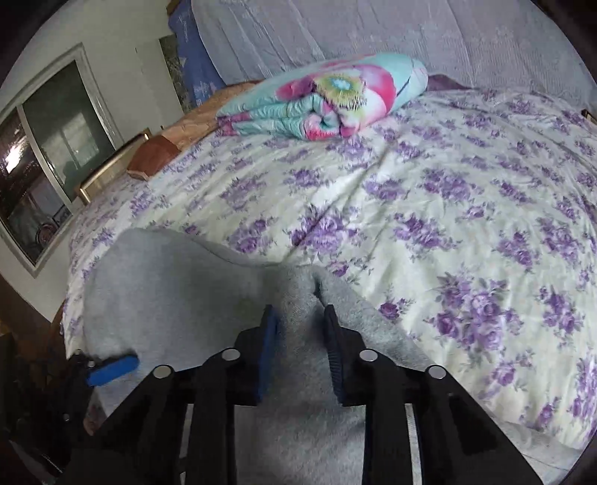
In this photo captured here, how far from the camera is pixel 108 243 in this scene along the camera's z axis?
328 mm

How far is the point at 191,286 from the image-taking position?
6.49 inches

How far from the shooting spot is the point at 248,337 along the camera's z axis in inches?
3.46

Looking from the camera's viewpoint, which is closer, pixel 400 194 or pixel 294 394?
pixel 294 394

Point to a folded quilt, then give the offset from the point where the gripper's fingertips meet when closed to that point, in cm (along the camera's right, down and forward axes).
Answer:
(324, 100), offset (3.7, -27.4, 16.8)

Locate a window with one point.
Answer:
(40, 179)

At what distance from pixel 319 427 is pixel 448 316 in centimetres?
11.4

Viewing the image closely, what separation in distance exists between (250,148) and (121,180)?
24.18 inches

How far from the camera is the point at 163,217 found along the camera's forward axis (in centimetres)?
32.5

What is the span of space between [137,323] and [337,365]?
178 millimetres

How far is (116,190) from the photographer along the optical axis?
574 mm

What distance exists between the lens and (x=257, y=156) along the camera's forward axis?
36.6 cm

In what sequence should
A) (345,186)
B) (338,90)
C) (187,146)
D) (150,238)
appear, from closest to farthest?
(150,238) → (345,186) → (338,90) → (187,146)

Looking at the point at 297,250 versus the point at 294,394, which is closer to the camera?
the point at 294,394

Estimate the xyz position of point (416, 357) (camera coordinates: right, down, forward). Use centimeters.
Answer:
(6.6, 5.8, 10.9)

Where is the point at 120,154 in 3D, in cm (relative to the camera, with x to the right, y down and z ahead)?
(-115.4, -64.2, 103.9)

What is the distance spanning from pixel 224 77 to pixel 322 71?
2.596ft

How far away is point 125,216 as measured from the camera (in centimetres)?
38.1

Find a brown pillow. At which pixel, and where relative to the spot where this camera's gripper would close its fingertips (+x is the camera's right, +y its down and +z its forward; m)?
(156, 157), offset (-0.406, -0.311, 0.387)

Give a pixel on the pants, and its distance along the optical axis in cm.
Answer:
[175, 291], 16.5 cm

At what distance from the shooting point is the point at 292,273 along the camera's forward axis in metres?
0.141
